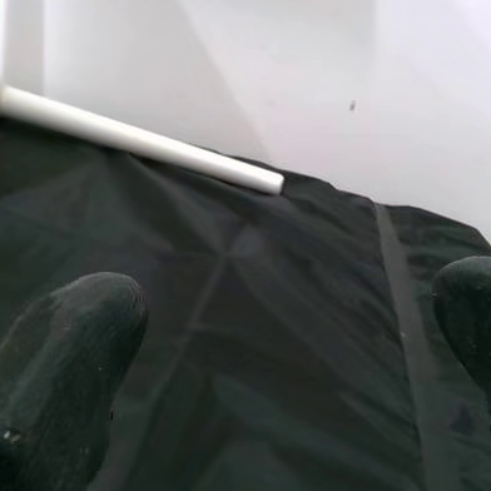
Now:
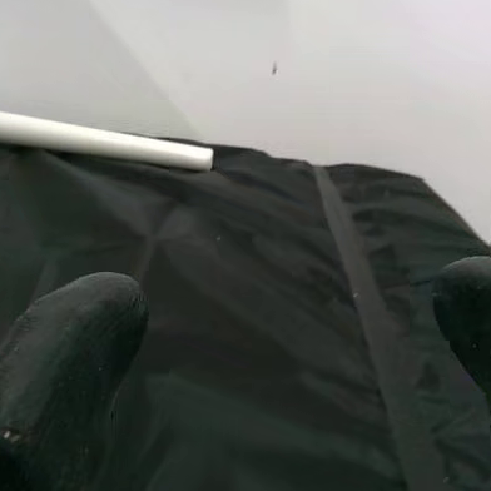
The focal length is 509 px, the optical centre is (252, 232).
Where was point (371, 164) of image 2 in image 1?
[432, 210]
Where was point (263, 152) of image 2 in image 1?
[329, 183]
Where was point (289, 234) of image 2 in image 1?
[347, 267]
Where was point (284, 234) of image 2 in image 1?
[342, 267]
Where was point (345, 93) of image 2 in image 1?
[416, 138]
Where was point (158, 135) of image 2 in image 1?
[234, 155]
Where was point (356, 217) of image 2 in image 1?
[410, 259]
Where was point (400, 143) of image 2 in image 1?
[464, 193]
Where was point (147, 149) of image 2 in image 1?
[222, 167]
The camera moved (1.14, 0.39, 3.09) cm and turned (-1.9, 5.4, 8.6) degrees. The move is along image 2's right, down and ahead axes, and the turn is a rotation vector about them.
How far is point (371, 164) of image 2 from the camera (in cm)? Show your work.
Match in image 1: (432, 210)
Lens distortion: small
Without the rotation = (432, 210) rotated by (1.9, -5.4, -8.6) degrees = (374, 171)
Disparity in y = 171 - 164 = 7 px, too small to triangulate
Depth by eye ~ 59.3 cm
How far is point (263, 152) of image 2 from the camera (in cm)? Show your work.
Match in image 1: (329, 183)
Lens distortion: small
Without the rotation = (329, 183) rotated by (1.9, -5.4, -8.6) degrees = (271, 159)
Disparity in x = 271 - 263 = 8 px, too small to triangulate
Depth by eye ~ 58.4 cm
